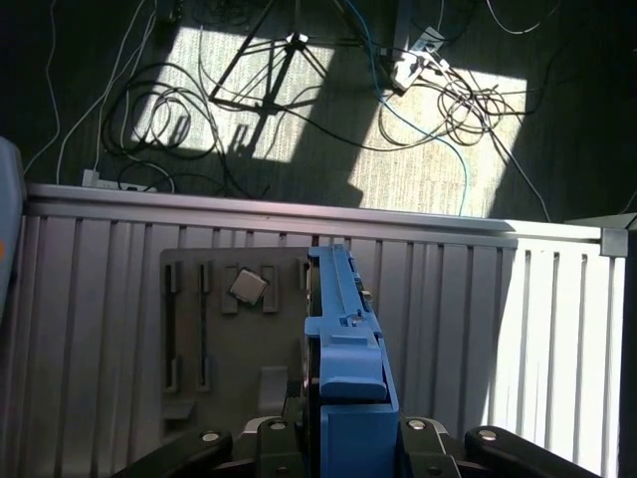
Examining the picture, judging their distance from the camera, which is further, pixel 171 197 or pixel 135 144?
pixel 135 144

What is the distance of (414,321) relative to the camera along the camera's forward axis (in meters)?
0.492

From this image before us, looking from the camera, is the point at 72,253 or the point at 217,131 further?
the point at 217,131

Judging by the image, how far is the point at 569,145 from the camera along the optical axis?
1.402 m

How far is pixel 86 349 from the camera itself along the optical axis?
1.489 feet

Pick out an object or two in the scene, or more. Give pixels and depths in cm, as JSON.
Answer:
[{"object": "dark floor", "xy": [101, 60], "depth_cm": 126.8}]

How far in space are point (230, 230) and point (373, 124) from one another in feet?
3.284

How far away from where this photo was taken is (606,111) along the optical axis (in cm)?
141.4

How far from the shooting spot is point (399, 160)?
1.354 metres

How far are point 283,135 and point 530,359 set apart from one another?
3.405 feet

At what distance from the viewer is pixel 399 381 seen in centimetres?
48.8

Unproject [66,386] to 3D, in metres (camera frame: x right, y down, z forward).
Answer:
(-0.292, 0.165, 0.451)

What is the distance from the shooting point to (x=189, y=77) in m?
1.293

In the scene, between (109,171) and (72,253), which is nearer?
(72,253)

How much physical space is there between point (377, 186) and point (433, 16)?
62.6cm

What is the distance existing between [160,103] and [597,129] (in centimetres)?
153.5

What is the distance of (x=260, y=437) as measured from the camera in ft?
0.333

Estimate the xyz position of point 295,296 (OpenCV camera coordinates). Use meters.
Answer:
(-0.028, 0.062, 0.468)
